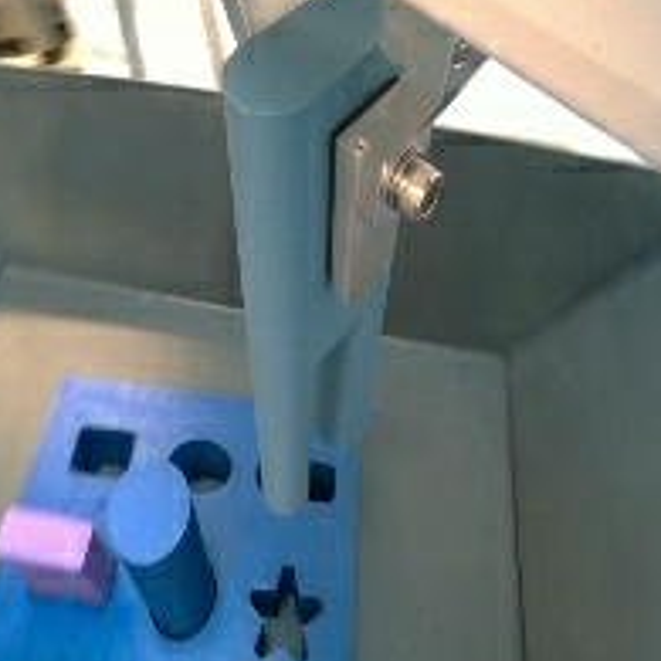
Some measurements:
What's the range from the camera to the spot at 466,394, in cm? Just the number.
46.7
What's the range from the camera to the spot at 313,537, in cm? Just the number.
35.0
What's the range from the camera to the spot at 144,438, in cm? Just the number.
37.4
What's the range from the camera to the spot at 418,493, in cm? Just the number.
42.3
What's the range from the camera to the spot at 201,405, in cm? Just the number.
39.0
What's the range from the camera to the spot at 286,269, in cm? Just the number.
13.3
